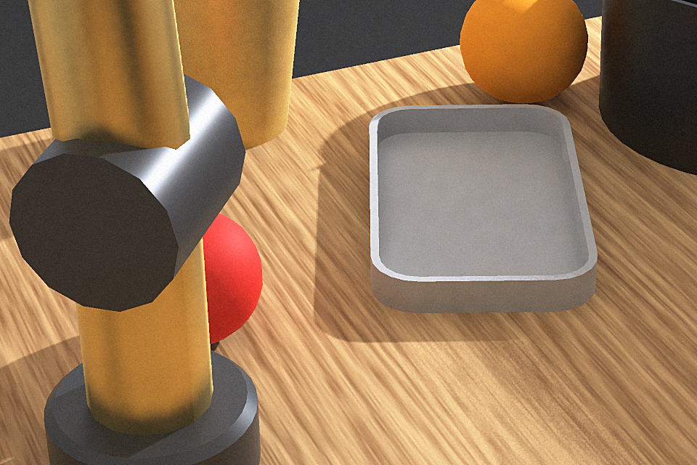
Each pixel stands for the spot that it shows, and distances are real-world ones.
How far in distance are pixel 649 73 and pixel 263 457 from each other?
31.8cm

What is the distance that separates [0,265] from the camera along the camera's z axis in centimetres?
86.7

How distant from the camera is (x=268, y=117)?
3.150 feet

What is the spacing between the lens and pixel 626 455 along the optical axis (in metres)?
0.73

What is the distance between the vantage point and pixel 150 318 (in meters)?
0.67

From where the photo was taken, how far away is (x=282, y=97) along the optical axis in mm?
962

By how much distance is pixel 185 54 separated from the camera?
0.93 m

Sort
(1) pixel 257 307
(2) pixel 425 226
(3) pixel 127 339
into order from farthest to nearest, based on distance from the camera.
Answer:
1. (2) pixel 425 226
2. (1) pixel 257 307
3. (3) pixel 127 339

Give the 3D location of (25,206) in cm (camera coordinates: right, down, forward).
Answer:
(-11.6, -0.9, 63.8)

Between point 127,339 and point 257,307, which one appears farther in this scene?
point 257,307

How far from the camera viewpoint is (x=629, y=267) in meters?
0.86

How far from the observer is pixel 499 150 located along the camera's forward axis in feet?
3.12

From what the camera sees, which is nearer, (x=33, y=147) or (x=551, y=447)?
(x=551, y=447)

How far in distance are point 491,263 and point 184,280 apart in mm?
230

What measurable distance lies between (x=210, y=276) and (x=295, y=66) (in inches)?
91.71

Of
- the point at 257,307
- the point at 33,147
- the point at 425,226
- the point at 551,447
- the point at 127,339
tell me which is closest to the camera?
the point at 127,339

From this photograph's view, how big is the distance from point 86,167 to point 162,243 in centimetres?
3.8

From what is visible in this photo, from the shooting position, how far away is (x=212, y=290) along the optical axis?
0.77 meters

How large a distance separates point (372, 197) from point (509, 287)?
0.323 feet

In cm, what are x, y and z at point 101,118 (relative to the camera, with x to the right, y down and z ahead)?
(-8.7, -4.0, 62.3)

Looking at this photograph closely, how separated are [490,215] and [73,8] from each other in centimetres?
34.1

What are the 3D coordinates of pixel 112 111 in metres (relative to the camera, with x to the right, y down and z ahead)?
(-0.082, -0.042, 0.621)
